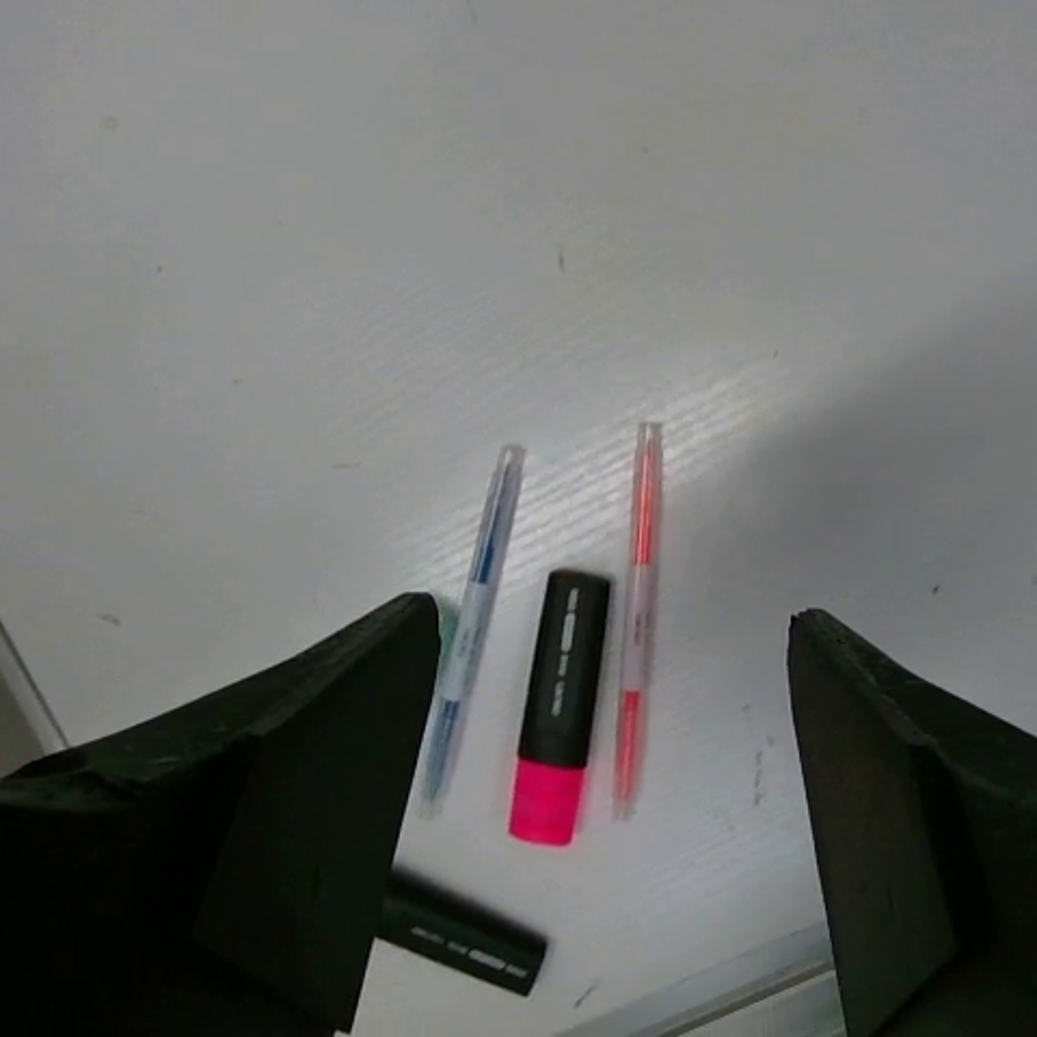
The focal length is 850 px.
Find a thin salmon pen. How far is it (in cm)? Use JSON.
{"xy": [638, 614], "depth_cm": 32.4}
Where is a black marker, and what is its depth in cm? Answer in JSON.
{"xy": [459, 934], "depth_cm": 33.5}
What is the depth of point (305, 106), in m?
0.327
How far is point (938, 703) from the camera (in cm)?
9.8
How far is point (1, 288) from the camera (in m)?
0.351
